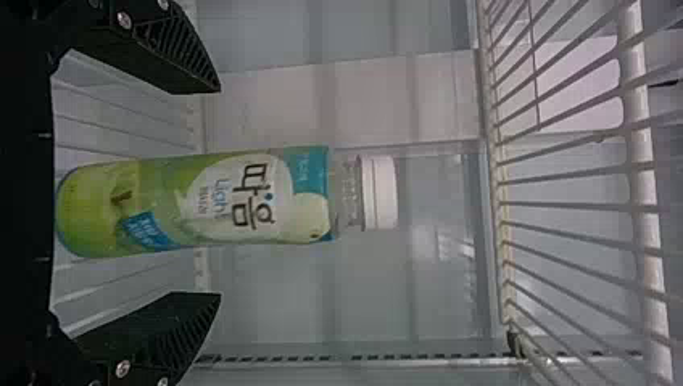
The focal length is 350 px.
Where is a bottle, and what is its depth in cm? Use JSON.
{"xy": [292, 195], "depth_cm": 16.7}
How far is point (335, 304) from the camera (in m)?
0.35
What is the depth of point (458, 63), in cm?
32.1
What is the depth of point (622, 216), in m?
0.32
